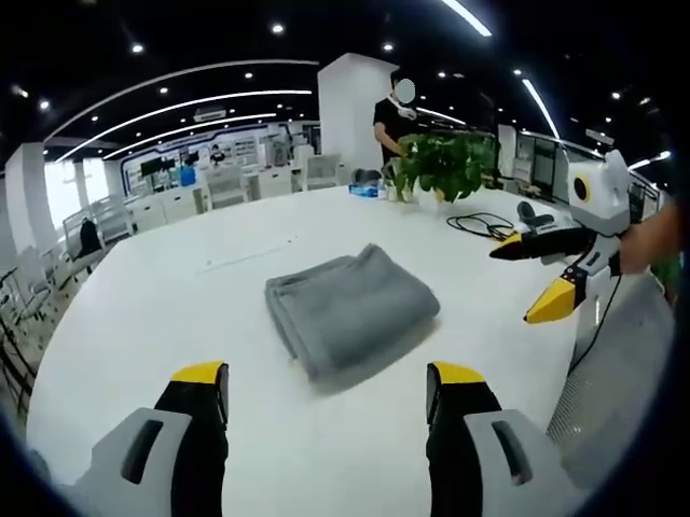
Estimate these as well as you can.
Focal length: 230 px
Give me the range from the camera to the spot at pixel (323, 437). I need it in inches. A rough figure will do. Don't use digits. Six inches.
what's the real distance the grey towel at (347, 308) to the white table at (162, 301)
I need it in inches. A rough figure will do. Don't use digits. Fourteen inches.
What is the true 3D distance from the potted plant at (438, 164) to the person at (390, 119), in inches? A rough figure will do. Don't use digits. Forty-three inches.
As seen in the photo, which lies farther from the camera: the white table at (162, 301) or the grey towel at (347, 308)? The white table.
Could you estimate how far the person at (390, 119) is from the camera, in inches? A rough figure will do. Don't use digits. Fifty-six inches.
